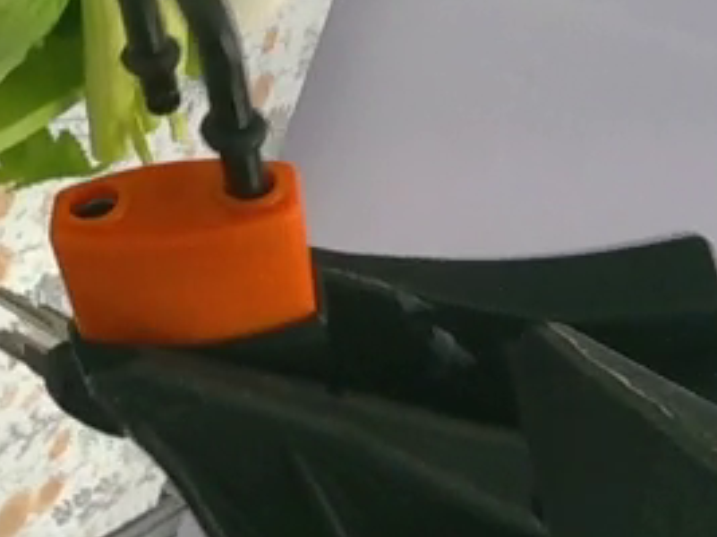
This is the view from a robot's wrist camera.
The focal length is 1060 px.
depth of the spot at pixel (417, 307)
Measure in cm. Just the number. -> 21.3
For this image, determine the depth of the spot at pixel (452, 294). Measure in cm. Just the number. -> 21.5
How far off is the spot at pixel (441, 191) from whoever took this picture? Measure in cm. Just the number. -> 81.6
